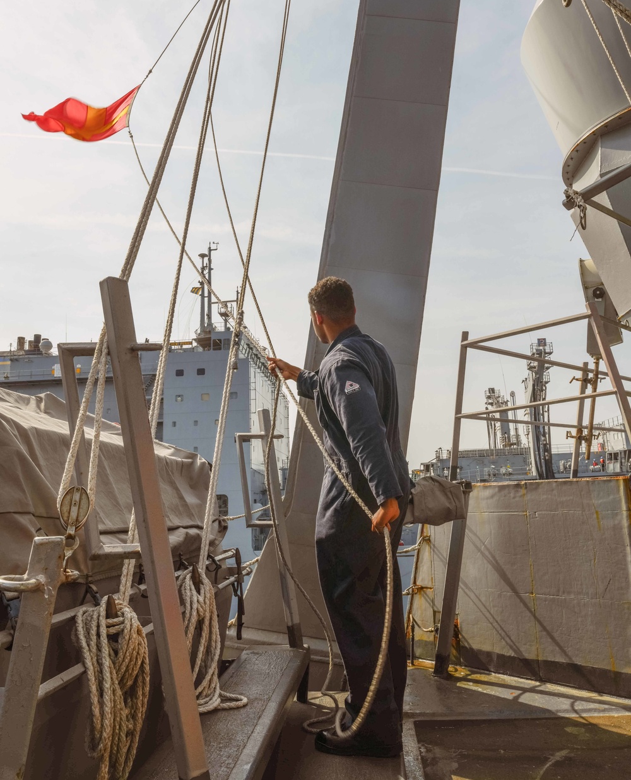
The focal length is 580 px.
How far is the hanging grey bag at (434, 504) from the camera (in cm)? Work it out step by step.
Edges: (406, 510), (466, 509)
Real size ≈ 24.3 cm
Size in pixels = √((466 - 406)² + (510 - 509)²) = 60 px
Depth = focal length · real size / size in pixels = 580 · 24.3 / 60 = 234.9 cm
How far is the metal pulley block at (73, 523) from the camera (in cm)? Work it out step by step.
Edges: (66, 490), (65, 572)
Real size ≈ 15.1 cm
Size in pixels = √((66 - 65)² + (572 - 490)²) = 82 px
Depth = focal length · real size / size in pixels = 580 · 15.1 / 82 = 106.8 cm
